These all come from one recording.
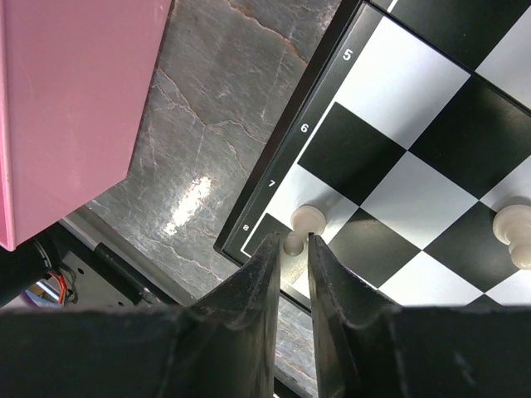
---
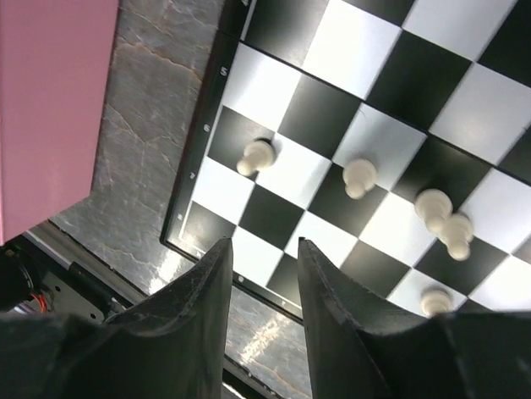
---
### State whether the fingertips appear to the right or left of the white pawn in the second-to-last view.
Left.

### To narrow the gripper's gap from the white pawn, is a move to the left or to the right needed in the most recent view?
Right.

